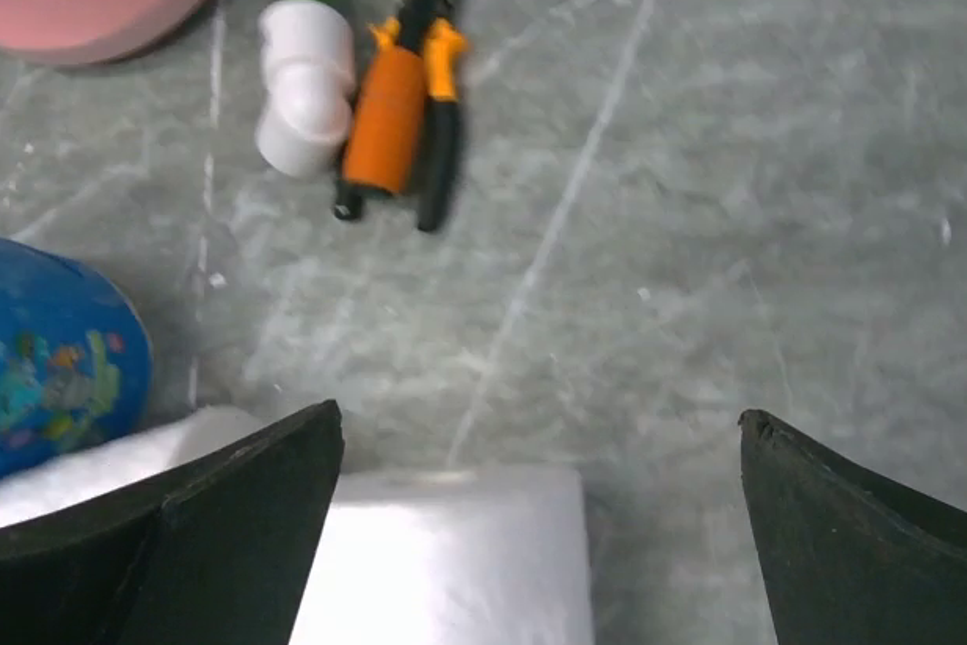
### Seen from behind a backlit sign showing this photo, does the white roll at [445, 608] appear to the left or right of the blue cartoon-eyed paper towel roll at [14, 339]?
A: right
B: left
B

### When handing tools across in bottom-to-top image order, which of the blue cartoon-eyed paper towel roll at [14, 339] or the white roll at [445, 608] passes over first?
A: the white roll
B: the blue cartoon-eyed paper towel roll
A

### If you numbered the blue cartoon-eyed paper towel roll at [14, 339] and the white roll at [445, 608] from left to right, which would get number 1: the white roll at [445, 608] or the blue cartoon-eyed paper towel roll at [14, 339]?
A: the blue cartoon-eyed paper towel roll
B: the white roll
A

